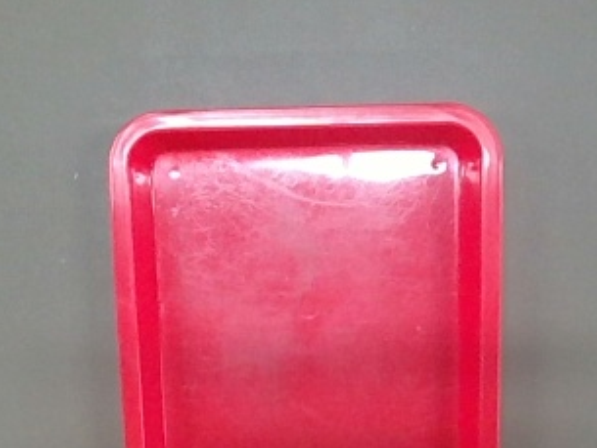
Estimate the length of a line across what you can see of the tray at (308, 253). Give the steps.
True span ≈ 26.3 cm
Opposite edges: (120, 344), (498, 339)
Apparent span = √((498 − 120)² + (344 − 339)²) = 378 px
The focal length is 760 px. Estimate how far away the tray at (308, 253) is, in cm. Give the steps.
Distance = focal length × true span / apparent span = 760 × 26.3 / 378 = 52.9 cm
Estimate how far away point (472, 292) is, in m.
0.53
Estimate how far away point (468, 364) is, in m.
0.54
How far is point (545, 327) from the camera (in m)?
0.55
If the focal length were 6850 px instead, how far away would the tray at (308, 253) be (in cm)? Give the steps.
Distance = focal length × true span / apparent span = 6850 × 26.3 / 378 = 476.6 cm
